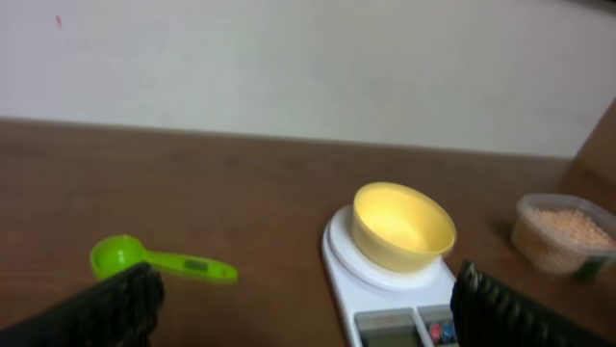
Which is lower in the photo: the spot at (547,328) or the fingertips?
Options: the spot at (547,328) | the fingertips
the spot at (547,328)
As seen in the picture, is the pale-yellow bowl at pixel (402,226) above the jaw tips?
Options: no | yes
yes
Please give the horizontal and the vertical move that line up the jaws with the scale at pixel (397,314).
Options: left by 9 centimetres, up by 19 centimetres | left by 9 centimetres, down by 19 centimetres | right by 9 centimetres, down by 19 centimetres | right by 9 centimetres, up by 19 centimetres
right by 9 centimetres, down by 19 centimetres
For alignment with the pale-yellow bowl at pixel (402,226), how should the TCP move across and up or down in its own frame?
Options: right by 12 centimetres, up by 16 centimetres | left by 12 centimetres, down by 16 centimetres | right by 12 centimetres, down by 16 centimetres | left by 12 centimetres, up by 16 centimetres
right by 12 centimetres, down by 16 centimetres
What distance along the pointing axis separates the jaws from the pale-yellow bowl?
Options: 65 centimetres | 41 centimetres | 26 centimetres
26 centimetres
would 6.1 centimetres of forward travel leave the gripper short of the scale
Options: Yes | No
Yes
